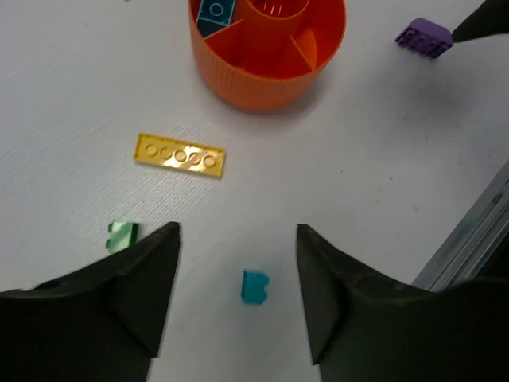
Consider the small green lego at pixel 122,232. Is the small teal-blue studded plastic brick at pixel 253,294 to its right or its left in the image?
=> right
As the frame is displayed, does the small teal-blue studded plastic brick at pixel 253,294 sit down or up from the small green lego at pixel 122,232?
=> down
